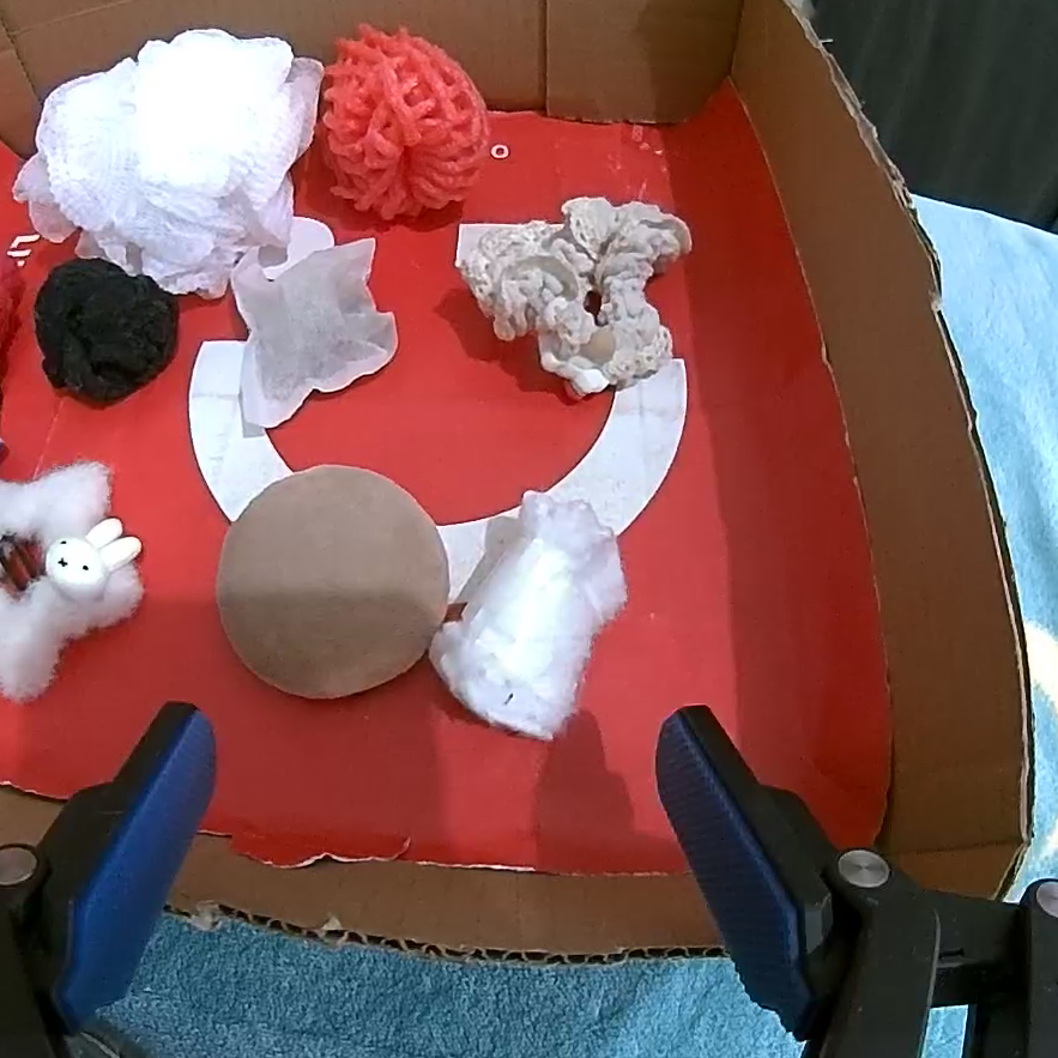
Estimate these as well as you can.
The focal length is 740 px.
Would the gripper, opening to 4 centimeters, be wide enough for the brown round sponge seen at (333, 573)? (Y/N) N.
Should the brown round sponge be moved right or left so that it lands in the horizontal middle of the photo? Right.
